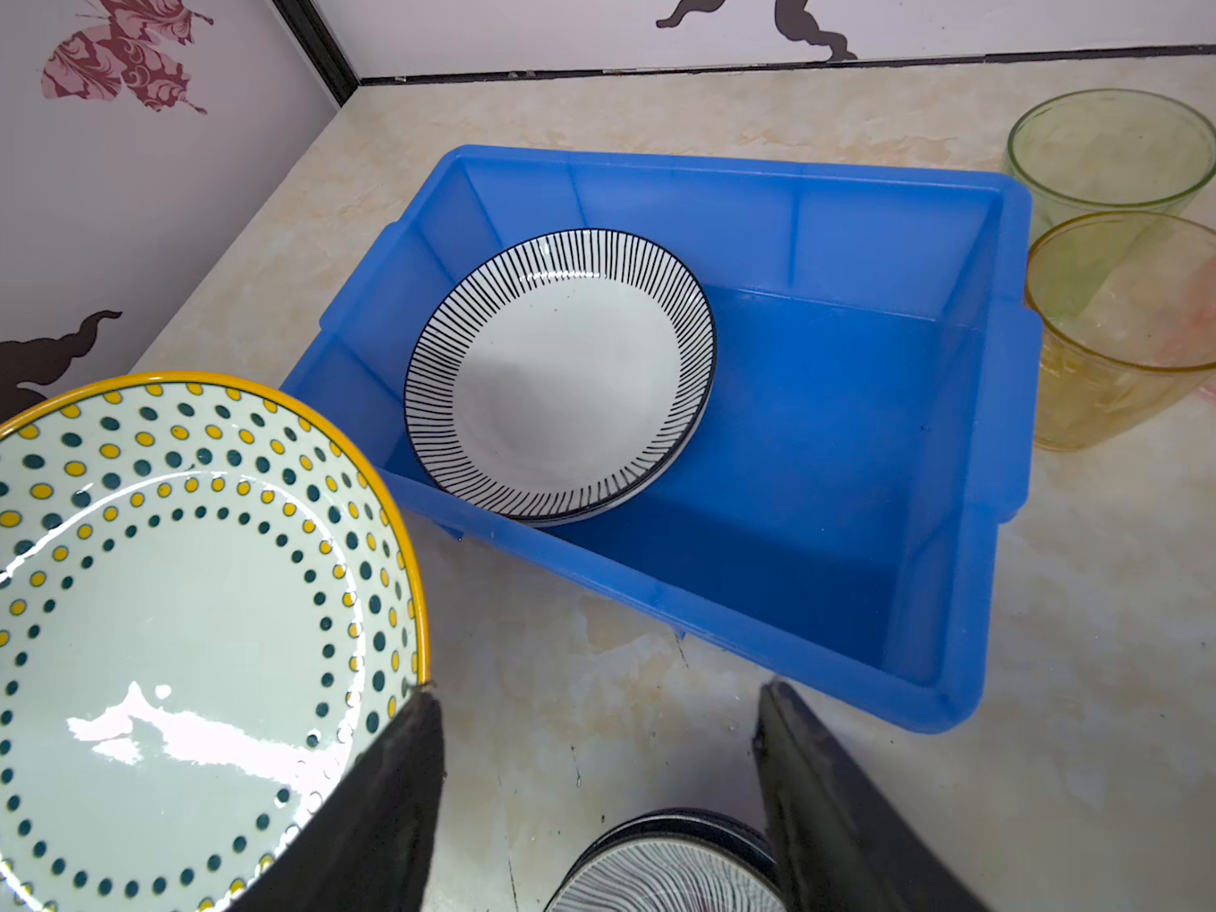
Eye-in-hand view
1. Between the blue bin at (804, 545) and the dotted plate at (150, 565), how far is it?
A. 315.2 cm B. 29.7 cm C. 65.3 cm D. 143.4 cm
B
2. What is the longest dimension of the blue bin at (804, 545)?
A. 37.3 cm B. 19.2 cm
A
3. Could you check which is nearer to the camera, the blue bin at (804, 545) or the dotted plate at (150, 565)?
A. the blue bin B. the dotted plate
B
